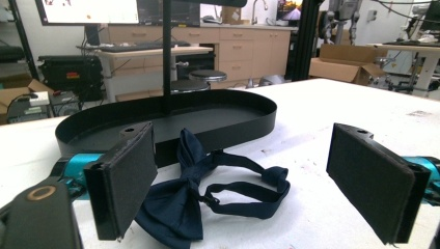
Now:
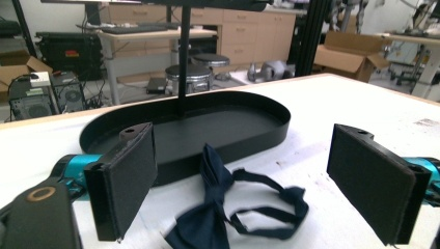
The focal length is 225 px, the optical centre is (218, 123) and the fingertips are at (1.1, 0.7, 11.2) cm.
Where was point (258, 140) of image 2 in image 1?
[242, 130]
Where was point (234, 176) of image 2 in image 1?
[211, 158]
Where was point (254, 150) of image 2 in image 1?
[240, 141]
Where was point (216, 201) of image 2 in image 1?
[189, 179]
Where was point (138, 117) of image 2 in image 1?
[124, 115]
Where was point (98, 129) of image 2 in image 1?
[79, 125]
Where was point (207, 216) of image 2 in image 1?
[178, 192]
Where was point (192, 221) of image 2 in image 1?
[161, 197]
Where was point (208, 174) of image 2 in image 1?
[184, 156]
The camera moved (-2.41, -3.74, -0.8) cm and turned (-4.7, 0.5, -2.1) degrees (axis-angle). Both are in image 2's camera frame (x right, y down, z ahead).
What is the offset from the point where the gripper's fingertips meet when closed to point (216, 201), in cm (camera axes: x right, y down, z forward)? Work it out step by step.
In image 1: (189, 179)
Lens distortion: small
With the camera's turn undone = (189, 179) rotated by (4.7, -0.5, 2.1) degrees = (186, 159)
Disparity in y = 159 - 201 = -42 px
Pixels from centre = 159 - 123 = 36 px
Depth = (focal length × move down - pixels from centre × move ahead) / disparity = (225 × (-3.74) - 36 × (-0.8)) / (-42) = (-841.5 - (-28.8)) / (-42) = -812.7 / (-42) = 19.4 cm
Right of the camera = (x - centre x) × depth / focal length = (216 - 218) × 19.4 / 225 = -0.2 cm
Down from the camera = (y - centre y) × depth / focal length = (201 - 123) × 19.4 / 225 = 6.7 cm
Offset = (right, down, depth) - fingertips = (-0.2, 6.7, 19.4) - (1.1, 0.7, 11.2) = (-1.3, 6.0, 8.2) cm
Would the fingertips close on that exact spot? no
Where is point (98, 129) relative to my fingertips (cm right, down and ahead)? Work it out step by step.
In image 1: (79, 125)
Lens distortion: small
With the camera's turn undone = (79, 125) rotated by (4.7, -0.5, 2.1) degrees = (76, 101)
Disparity in y = 101 - 129 = -28 px
Pixels from centre = 101 - 123 = -22 px
Depth = (focal length × move down - pixels from centre × move ahead) / disparity = (225 × (-3.74) - (-22) × (-0.8)) / (-28) = (-841.5 - 17.6) / (-28) = -859.1 / (-28) = 30.7 cm
Right of the camera ≈ -16.6 cm
Down from the camera ≈ 0.7 cm
Offset = (right, down, depth) - fingertips = (-16.6, 0.7, 30.7) - (1.1, 0.7, 11.2) = (-17.7, 0.0, 19.5) cm
Would the fingertips close on that exact spot? no
